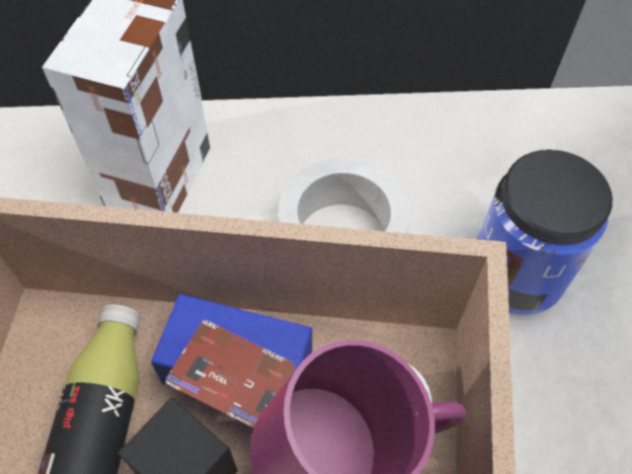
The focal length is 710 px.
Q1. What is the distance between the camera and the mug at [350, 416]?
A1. 46.2 centimetres

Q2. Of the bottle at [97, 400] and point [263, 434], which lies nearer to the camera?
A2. point [263, 434]

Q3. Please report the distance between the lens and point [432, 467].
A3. 51.5 centimetres

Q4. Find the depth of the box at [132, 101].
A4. 48.8 centimetres

